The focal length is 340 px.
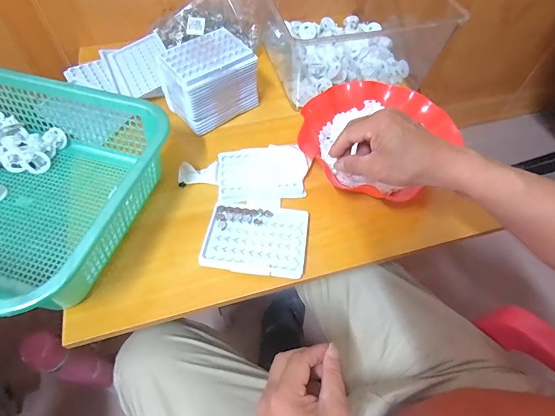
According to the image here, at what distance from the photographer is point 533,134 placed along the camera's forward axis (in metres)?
1.275

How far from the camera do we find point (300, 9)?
0.768 m

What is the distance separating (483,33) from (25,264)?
131.9 centimetres

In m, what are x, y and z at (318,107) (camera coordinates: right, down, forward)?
(0.064, -0.157, 0.537)

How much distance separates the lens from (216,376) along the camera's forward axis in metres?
0.432

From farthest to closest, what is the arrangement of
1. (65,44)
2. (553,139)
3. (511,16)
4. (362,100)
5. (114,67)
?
1. (553,139)
2. (511,16)
3. (65,44)
4. (114,67)
5. (362,100)

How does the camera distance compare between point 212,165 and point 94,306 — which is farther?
point 212,165

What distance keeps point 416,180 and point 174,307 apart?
322mm

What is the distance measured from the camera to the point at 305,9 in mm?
771

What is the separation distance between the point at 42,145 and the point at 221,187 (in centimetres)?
28.9

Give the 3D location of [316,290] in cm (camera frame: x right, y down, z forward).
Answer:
(6.4, 13.5, 56.4)

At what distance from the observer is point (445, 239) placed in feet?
1.547

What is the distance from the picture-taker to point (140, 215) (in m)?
0.485

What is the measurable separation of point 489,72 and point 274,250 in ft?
4.009

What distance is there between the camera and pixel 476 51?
115.5cm

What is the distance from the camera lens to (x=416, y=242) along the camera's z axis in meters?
0.472

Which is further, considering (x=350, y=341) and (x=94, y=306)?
(x=350, y=341)

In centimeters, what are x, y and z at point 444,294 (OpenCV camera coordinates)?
(46.3, 24.2, 95.6)

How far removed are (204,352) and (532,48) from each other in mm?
1312

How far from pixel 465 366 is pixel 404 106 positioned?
386 millimetres

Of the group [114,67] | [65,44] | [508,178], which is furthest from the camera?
[65,44]

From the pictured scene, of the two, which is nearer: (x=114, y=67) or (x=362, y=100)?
(x=362, y=100)

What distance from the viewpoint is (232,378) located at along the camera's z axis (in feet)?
1.432
